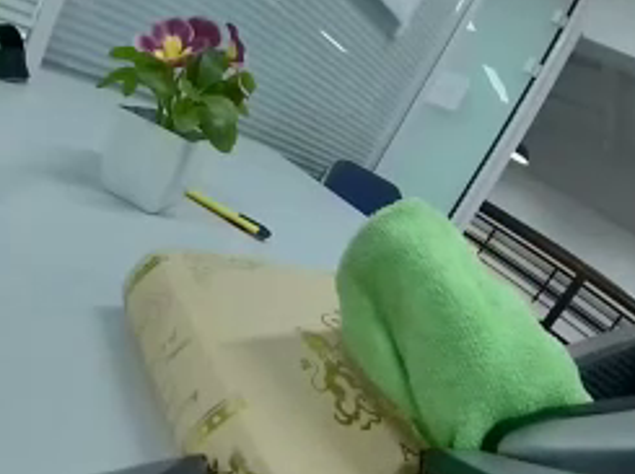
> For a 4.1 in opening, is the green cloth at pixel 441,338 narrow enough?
yes
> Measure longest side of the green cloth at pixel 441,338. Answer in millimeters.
~66 mm
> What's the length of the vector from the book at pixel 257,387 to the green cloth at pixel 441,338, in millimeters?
~56 mm
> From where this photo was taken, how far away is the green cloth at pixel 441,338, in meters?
~0.098 m
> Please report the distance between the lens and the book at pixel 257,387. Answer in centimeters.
~11.5 cm
